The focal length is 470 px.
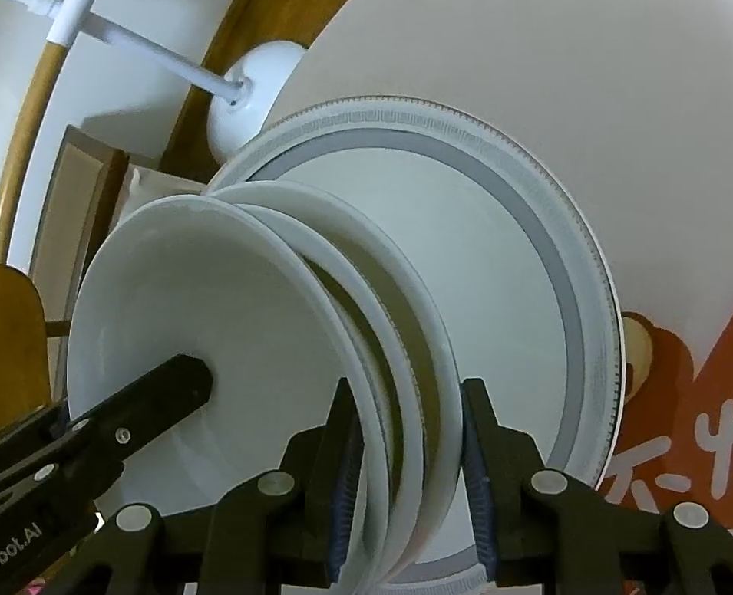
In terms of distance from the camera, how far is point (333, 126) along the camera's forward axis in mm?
167

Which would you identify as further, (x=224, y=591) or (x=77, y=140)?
(x=77, y=140)

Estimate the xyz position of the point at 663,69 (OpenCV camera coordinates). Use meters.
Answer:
(0.113, -0.087, 0.140)

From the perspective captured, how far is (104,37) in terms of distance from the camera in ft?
2.274

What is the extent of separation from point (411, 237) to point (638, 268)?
83 millimetres

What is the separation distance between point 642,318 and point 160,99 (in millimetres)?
1302

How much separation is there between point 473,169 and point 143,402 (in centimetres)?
13.3

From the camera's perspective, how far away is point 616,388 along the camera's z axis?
0.406 ft

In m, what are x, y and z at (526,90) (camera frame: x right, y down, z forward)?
(0.063, -0.082, 0.167)

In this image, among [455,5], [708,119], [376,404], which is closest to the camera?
[376,404]

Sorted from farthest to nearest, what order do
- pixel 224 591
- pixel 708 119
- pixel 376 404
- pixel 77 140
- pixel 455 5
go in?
pixel 77 140 > pixel 455 5 > pixel 708 119 > pixel 376 404 > pixel 224 591

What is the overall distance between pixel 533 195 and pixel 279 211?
0.074 m

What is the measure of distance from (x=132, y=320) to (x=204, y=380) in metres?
0.032

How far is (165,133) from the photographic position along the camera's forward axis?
1202mm

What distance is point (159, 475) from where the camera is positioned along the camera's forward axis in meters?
0.145

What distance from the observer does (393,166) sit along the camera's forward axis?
0.163 meters

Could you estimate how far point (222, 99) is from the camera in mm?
1064

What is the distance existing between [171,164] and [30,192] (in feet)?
1.445

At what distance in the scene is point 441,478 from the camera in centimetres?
10.4

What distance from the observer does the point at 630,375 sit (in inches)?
5.82

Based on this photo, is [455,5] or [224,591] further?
[455,5]

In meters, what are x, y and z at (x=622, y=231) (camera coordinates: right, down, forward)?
(0.091, -0.023, 0.150)

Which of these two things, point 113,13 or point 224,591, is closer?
point 224,591
